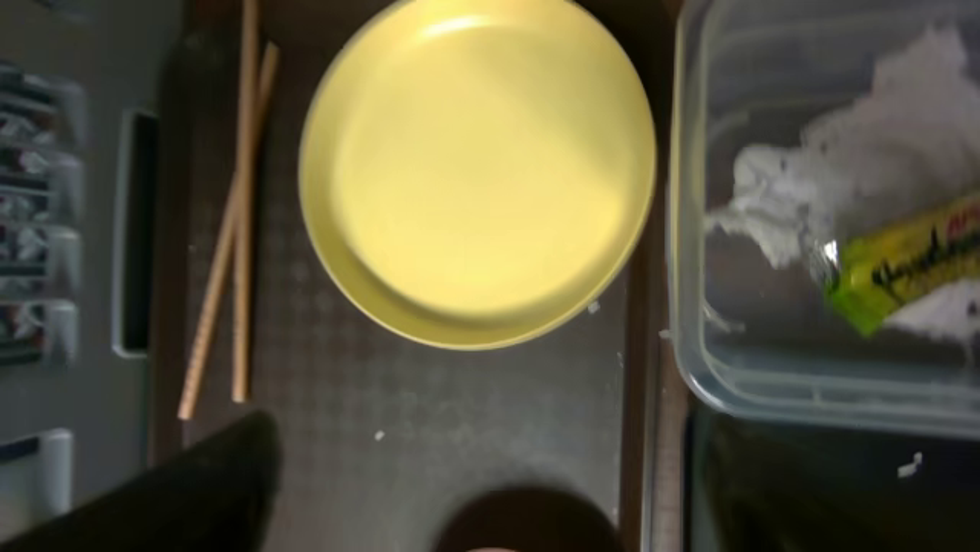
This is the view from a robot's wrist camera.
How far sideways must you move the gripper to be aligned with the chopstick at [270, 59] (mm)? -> From here, 131 millimetres left.
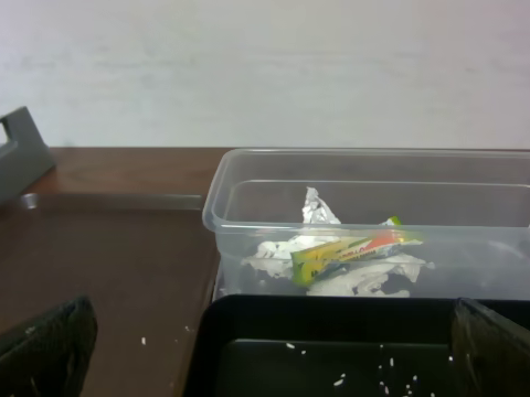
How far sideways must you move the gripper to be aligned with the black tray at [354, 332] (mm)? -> From here, 66 millimetres right.
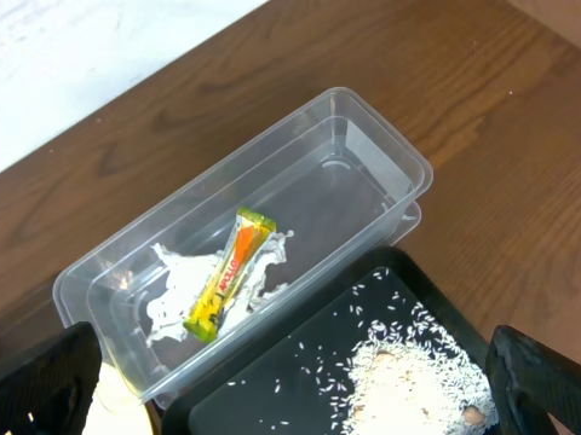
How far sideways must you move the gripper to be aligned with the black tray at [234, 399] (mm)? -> From here, 53 millimetres left.
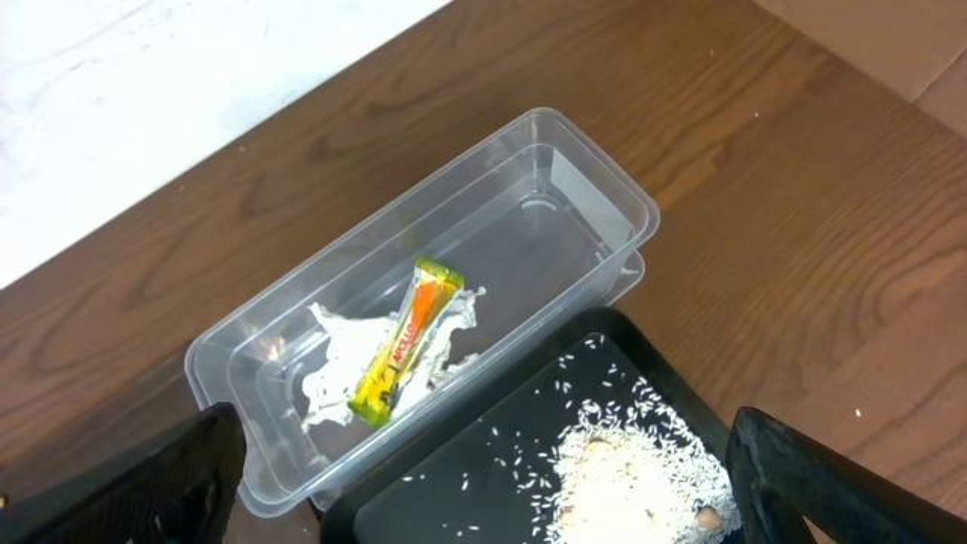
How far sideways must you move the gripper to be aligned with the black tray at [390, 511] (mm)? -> From here, 69 millimetres left.
